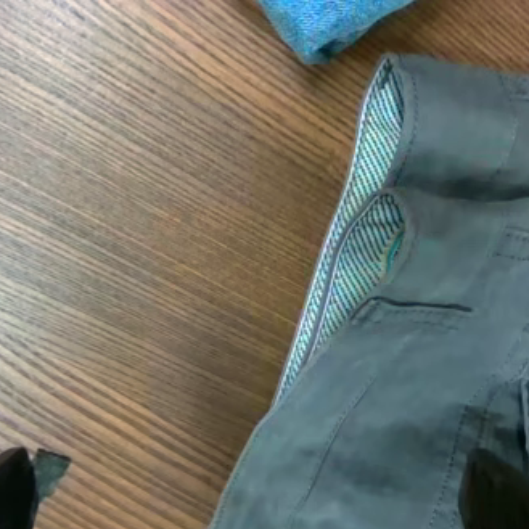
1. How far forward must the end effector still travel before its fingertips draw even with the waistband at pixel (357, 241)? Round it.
4 inches
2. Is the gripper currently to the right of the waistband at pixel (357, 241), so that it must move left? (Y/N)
N
